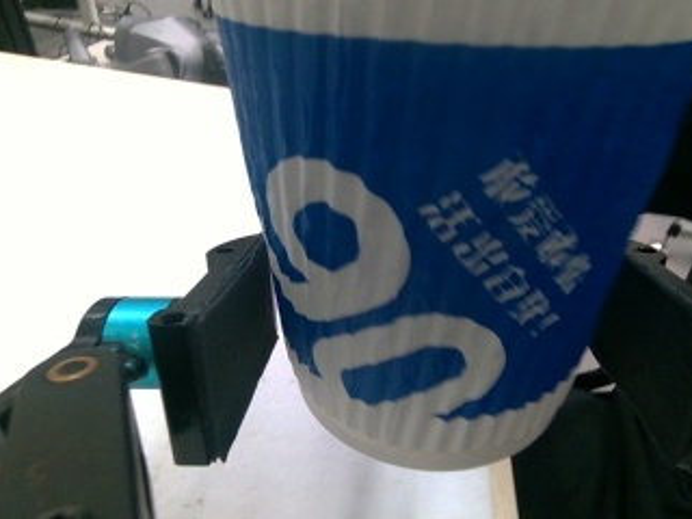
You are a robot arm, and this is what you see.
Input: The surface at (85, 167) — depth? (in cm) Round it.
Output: 38 centimeters
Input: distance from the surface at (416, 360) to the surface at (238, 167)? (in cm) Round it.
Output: 34 centimeters
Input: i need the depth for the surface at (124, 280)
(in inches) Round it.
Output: 11 inches
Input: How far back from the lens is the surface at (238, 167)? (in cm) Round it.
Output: 39 centimeters
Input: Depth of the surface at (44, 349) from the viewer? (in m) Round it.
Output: 0.25 meters
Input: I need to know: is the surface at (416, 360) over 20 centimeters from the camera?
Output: no
